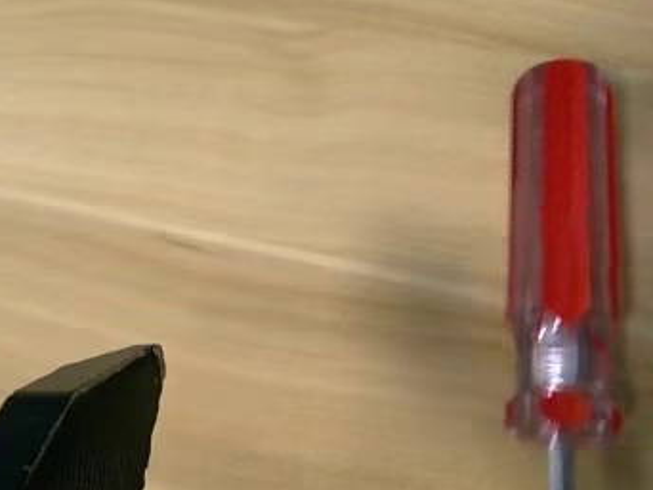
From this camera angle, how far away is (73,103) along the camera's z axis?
0.701 feet

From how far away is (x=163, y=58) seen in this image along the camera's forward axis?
21.3 cm

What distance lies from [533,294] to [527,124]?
0.042 m

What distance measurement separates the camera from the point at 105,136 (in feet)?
0.680

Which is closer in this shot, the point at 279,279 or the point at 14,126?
the point at 279,279

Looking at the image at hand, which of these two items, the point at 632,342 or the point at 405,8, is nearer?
the point at 632,342

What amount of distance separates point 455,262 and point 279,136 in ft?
0.187

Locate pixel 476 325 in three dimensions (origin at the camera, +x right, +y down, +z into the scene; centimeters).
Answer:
(3.4, 1.8, 16.7)

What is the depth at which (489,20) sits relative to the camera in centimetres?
19.7

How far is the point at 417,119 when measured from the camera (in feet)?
0.624

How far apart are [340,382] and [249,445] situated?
0.081 ft

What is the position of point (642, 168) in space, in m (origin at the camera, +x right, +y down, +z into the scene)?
(0.073, -0.017, 0.173)

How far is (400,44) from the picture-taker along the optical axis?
7.86 inches

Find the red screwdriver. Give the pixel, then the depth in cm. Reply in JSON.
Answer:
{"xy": [564, 269], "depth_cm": 15.5}

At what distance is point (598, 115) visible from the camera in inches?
6.76

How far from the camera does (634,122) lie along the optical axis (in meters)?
0.178

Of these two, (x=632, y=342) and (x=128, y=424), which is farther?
(x=632, y=342)
